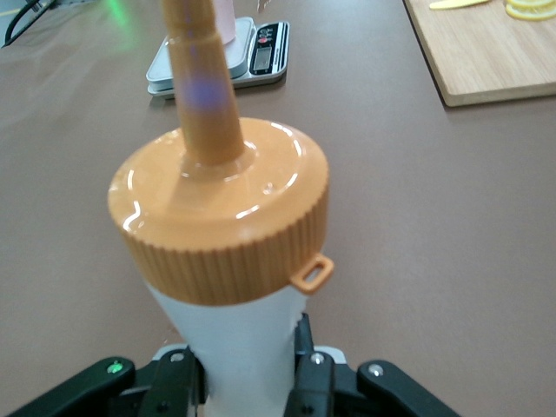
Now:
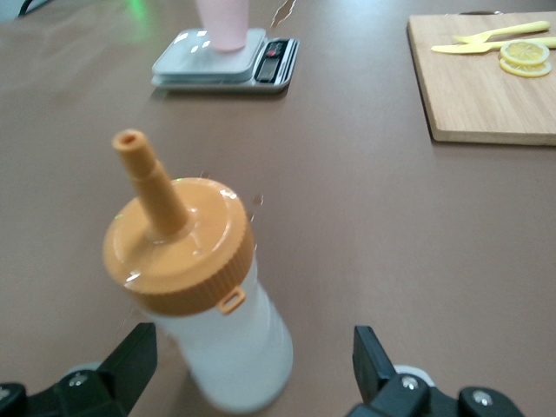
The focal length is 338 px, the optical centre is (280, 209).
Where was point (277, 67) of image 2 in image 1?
[271, 54]
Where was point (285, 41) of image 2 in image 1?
[274, 25]
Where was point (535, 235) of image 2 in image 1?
out of view
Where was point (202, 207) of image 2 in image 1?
moved
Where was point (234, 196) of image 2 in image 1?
moved
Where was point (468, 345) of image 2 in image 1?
[515, 318]
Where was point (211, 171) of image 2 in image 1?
hidden
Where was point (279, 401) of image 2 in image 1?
hidden
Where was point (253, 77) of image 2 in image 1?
[248, 70]
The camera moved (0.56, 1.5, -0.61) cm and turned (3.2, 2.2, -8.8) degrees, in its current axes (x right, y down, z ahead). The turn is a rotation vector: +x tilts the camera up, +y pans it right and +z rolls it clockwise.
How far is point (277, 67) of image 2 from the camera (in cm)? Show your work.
In image 1: (271, 54)
Lens distortion: small
Corrected for the turn = (271, 54) rotated by (-3.2, -2.2, 8.8) degrees = (280, 76)
Parallax in y = 76 - 67 = 9 px, too small to triangulate
Depth ~ 49.0 cm
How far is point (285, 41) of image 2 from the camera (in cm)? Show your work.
In image 1: (274, 25)
Lens distortion: small
Corrected for the turn = (274, 25) rotated by (-3.2, -2.2, 8.8) degrees = (287, 49)
Parallax in y = 49 - 41 = 8 px, too small to triangulate
Depth ~ 54.6 cm
